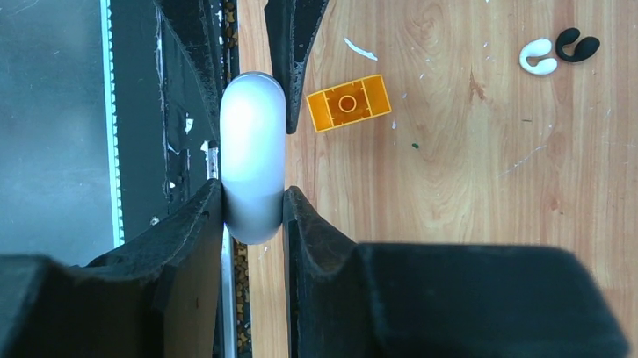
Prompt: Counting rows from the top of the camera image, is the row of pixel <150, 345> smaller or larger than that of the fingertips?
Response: The row number is larger for pixel <150, 345>.

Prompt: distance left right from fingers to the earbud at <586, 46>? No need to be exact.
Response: It's 24 cm right.

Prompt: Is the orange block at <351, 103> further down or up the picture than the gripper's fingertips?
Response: The orange block at <351, 103> is further up in the picture.

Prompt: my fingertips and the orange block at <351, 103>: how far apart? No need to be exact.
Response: I'd put it at 17 cm.

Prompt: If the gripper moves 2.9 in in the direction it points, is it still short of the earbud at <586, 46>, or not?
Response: yes

